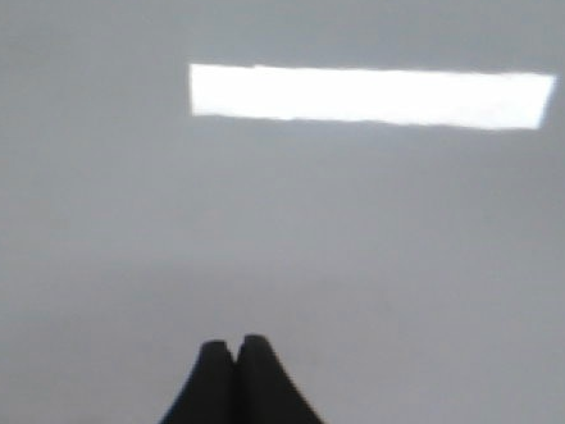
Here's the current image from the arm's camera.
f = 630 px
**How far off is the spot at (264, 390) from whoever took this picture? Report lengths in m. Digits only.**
0.094

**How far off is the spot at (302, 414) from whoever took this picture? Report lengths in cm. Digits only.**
8.5

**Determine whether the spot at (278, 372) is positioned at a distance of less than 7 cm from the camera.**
No

